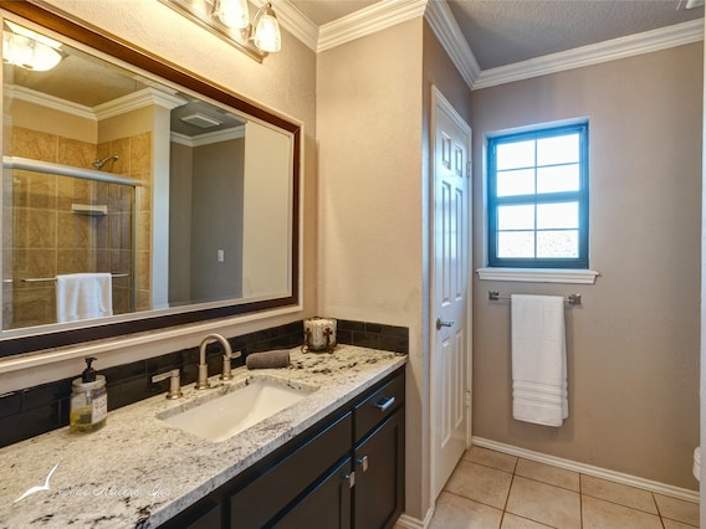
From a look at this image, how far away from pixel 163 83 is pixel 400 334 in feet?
4.54

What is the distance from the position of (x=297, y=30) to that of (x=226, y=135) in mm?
756

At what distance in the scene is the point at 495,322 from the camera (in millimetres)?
2292

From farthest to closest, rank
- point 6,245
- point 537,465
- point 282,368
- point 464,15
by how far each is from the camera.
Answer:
point 537,465 → point 464,15 → point 282,368 → point 6,245

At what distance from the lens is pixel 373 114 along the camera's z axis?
1.73 metres

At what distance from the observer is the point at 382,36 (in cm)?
170

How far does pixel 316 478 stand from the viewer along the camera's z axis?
109 centimetres

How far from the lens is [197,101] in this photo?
1.34 meters

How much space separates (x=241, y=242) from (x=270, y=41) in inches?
33.3

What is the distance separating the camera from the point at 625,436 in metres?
1.95

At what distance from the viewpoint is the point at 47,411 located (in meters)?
0.97

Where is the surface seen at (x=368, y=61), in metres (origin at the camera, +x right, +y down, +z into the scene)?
(0.08, -1.03, 1.75)

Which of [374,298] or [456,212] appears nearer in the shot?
[374,298]

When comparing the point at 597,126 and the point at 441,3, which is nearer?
the point at 441,3

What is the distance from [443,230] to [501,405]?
51.7 inches

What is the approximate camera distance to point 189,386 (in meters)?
1.28

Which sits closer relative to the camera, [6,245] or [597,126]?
[6,245]

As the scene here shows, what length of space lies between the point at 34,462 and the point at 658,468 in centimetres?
274

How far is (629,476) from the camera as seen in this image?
1940 millimetres

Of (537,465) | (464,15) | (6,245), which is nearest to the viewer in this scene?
(6,245)

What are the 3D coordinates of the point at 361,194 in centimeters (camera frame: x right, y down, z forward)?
(4, -36, 177)

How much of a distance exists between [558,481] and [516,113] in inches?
89.4

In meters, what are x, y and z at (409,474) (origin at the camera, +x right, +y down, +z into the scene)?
(0.28, 1.02, 1.67)
